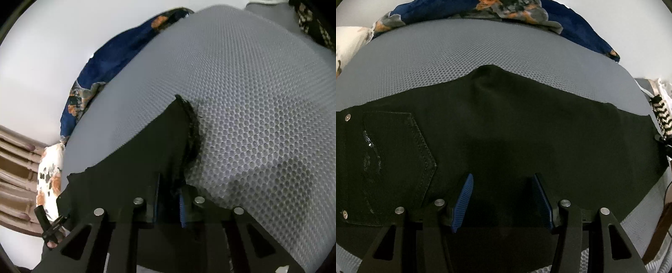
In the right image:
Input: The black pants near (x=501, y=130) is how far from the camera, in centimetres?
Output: 14.0
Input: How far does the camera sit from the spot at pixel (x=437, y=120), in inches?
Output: 5.3
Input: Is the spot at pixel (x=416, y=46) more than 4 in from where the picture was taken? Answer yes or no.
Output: Yes
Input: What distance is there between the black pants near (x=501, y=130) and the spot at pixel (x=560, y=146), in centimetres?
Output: 6.8
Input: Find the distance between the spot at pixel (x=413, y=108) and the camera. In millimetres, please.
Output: 134
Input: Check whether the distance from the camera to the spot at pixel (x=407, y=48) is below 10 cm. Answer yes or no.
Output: No
